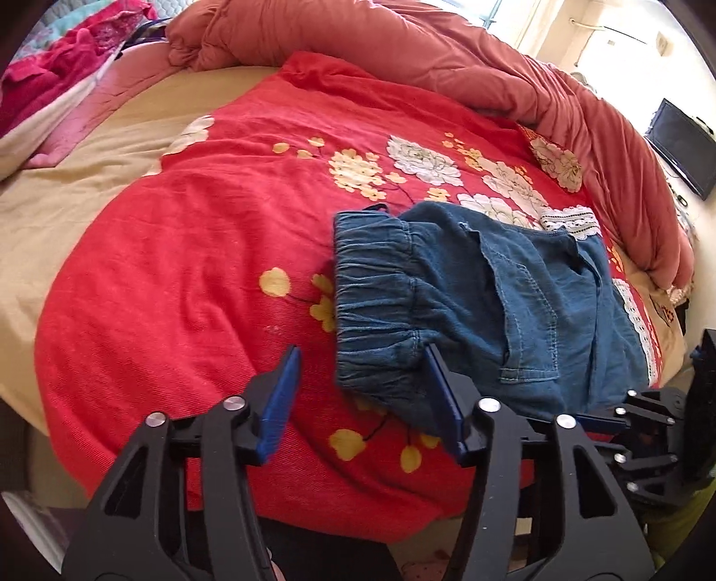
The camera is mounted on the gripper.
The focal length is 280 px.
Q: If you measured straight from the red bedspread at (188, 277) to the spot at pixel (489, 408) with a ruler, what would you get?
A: About 15.8 centimeters.
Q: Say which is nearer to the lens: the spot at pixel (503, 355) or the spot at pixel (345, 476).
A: The spot at pixel (345, 476).
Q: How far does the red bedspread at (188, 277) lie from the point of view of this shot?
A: About 13.7 centimeters.
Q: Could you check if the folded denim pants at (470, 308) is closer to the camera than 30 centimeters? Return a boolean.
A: True
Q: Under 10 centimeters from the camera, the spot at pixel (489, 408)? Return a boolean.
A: True
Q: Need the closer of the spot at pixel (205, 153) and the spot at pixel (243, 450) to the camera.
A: The spot at pixel (243, 450).
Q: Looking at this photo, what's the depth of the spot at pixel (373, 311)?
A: About 12.9 centimeters.
